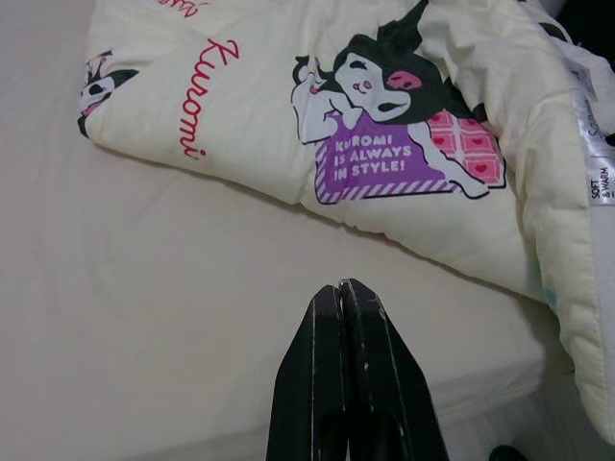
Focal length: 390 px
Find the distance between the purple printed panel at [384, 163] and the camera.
0.375 m
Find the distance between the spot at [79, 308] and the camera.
0.414 m
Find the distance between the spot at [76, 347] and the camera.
0.395 m
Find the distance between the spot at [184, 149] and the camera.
0.439 m
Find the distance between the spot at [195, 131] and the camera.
0.425 m
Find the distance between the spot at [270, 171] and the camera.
0.406 m
